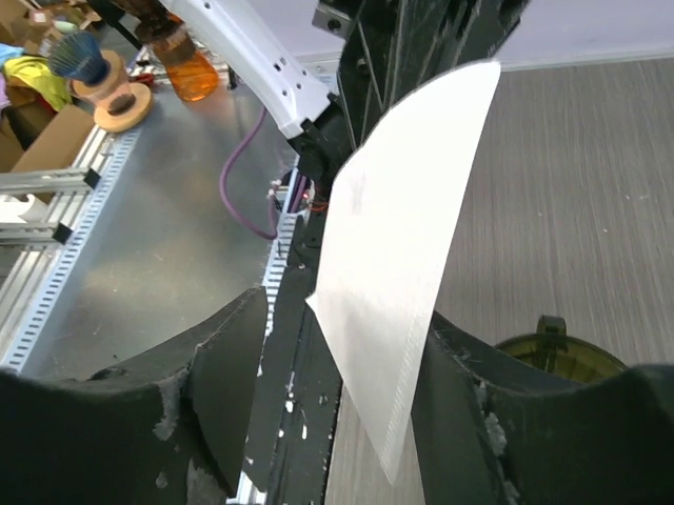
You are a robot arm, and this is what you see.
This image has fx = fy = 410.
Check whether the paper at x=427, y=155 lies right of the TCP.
Yes
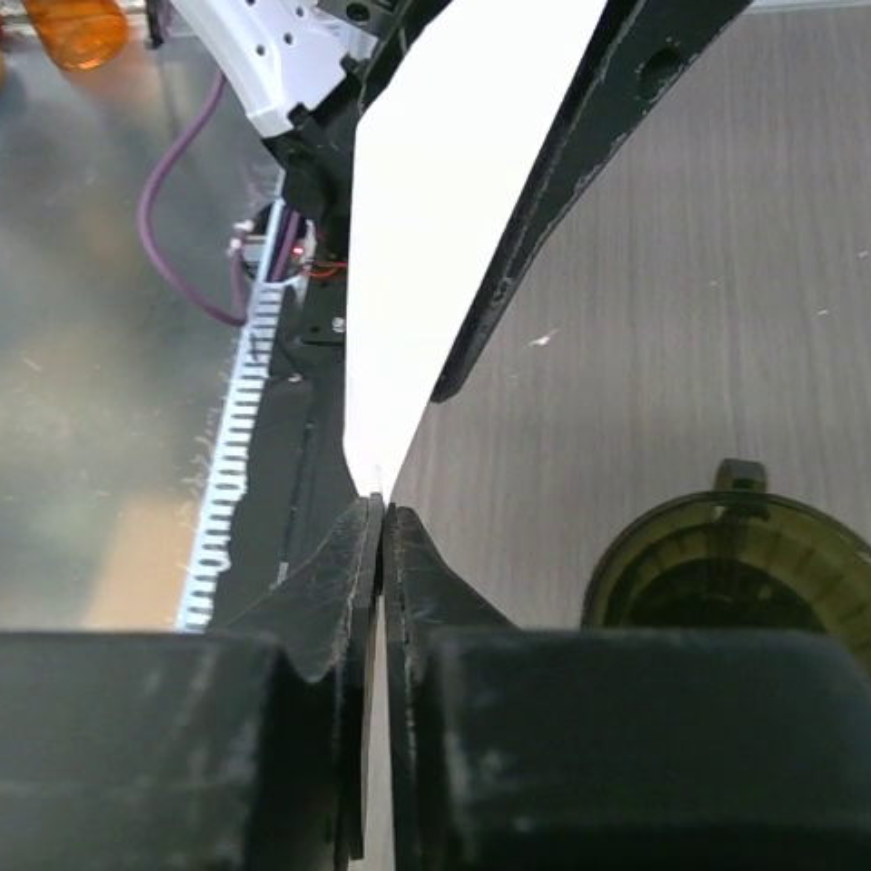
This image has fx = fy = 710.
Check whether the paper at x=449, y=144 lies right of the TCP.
Yes
